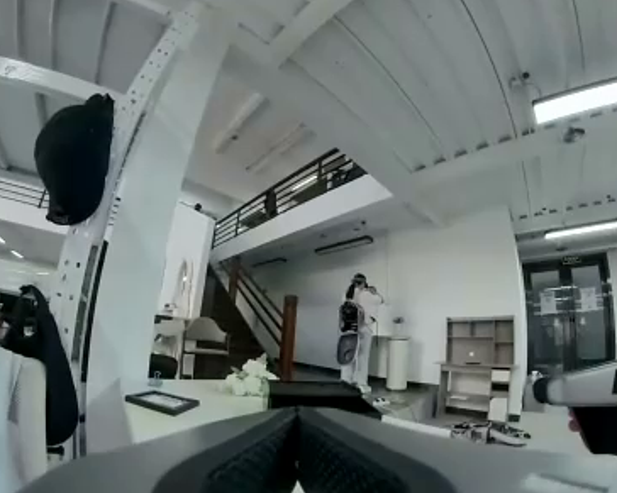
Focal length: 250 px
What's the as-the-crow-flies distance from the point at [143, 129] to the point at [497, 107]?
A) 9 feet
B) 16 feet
A
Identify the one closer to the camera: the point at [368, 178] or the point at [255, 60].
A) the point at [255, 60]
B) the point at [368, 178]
A
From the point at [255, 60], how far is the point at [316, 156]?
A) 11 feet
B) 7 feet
A
